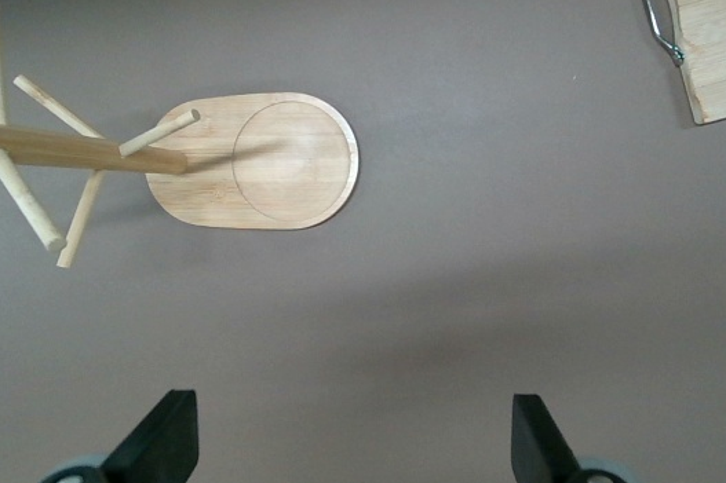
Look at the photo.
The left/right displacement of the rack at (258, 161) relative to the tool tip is 12.3cm left.
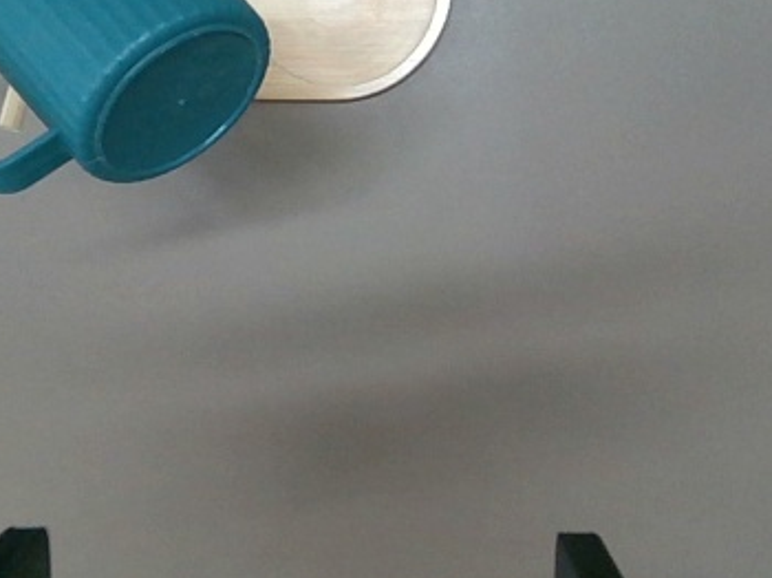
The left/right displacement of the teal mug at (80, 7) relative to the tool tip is 7.3cm left.
